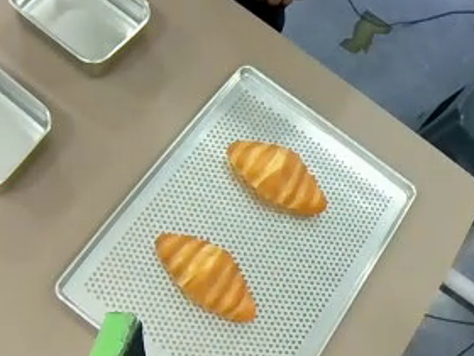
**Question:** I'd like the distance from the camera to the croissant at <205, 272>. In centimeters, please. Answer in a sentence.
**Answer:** It's 69.2 centimetres away.

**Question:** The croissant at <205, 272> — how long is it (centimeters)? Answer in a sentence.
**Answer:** That's around 12.9 centimetres.

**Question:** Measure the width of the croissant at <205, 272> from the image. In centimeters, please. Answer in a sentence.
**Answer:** It's about 6.8 centimetres across.

